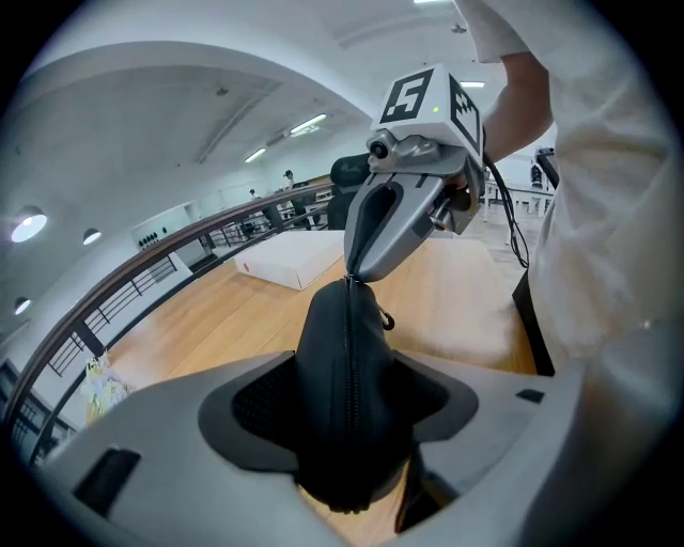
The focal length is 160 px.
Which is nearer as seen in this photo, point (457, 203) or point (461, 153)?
point (461, 153)

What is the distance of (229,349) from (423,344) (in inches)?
12.07

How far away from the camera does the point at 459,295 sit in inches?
9.59

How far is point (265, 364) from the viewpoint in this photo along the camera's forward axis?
0.082m

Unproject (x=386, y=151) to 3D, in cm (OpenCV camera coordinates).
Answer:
(4.1, -10.9, 12.1)

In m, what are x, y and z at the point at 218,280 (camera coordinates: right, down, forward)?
(-0.443, 0.027, 0.508)

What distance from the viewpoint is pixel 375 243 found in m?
0.125

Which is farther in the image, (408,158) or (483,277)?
(483,277)

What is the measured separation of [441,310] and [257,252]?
1.613 feet

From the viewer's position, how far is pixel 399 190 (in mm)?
123

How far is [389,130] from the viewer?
0.110 metres

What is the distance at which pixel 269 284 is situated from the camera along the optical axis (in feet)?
1.320

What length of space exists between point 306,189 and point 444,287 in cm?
134.0

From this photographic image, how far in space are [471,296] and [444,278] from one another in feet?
0.224

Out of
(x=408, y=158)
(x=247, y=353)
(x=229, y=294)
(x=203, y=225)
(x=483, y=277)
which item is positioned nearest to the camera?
(x=408, y=158)

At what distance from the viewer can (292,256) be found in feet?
1.244

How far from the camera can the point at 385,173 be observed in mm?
143

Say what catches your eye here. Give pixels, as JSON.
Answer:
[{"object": "black glasses case", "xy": [348, 369]}]
